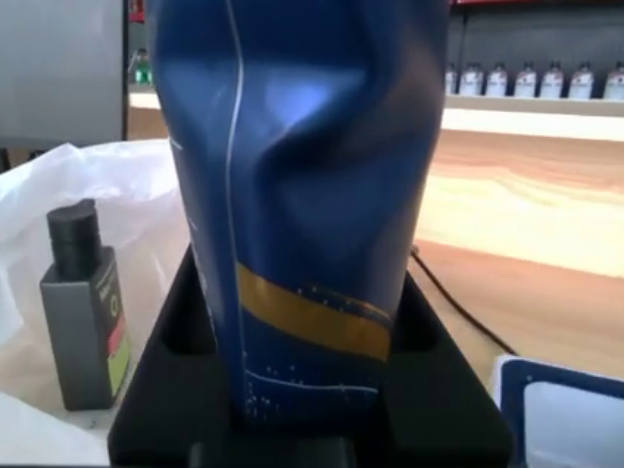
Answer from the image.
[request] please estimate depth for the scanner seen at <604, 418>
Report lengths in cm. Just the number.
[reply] 26.0
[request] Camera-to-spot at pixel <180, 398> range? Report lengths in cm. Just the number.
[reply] 7.2
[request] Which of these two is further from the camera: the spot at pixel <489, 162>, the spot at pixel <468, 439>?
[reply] spot at pixel <489, 162>
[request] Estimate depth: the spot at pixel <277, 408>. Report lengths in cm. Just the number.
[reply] 7.0
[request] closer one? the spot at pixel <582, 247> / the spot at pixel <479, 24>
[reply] spot at pixel <582, 247>
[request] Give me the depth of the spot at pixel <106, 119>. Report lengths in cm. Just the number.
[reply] 61.8
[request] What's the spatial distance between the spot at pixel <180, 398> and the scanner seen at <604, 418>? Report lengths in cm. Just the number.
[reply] 25.8
